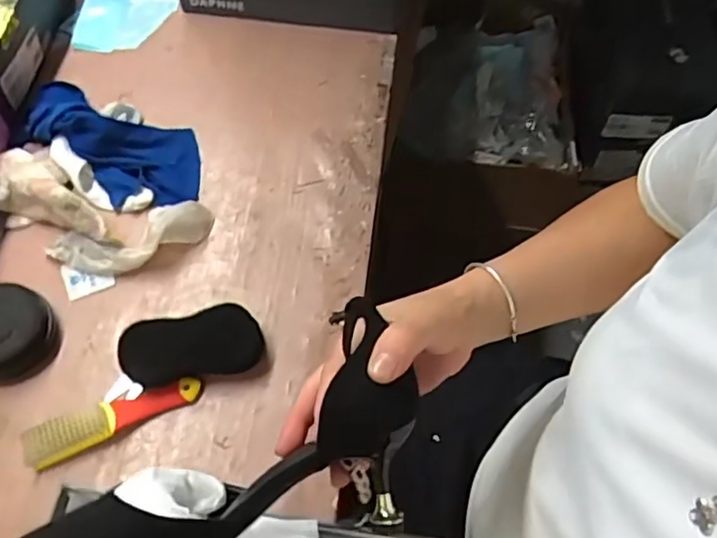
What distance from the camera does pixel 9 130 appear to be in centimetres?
73.8

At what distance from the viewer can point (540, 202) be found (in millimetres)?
1246

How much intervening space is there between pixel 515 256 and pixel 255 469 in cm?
30.4

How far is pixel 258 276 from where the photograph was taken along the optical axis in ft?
2.232

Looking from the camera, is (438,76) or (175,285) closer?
(175,285)

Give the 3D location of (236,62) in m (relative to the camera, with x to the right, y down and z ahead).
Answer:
(-0.165, -0.280, 0.867)

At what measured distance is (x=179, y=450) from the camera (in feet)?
1.922

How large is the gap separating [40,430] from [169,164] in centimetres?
31.4

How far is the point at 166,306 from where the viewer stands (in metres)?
0.661

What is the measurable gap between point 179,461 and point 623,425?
0.406 m

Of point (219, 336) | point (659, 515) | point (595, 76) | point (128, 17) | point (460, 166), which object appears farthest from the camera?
point (595, 76)

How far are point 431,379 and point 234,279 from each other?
308 mm

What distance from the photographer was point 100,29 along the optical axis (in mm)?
839

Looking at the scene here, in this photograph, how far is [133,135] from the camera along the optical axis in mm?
729

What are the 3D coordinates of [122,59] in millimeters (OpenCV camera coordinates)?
(-305, -271, 830)

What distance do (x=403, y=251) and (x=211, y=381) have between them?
2.059 ft

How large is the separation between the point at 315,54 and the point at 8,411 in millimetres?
545

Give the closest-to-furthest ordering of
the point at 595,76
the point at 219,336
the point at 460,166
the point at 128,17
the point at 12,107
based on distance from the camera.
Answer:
the point at 219,336
the point at 12,107
the point at 128,17
the point at 460,166
the point at 595,76

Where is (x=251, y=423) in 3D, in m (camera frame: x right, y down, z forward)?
(-0.099, 0.144, 0.599)

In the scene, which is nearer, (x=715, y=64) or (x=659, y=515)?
(x=659, y=515)

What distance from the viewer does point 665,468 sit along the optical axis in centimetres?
28.6

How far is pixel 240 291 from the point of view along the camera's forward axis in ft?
2.187

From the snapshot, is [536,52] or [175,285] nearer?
[175,285]
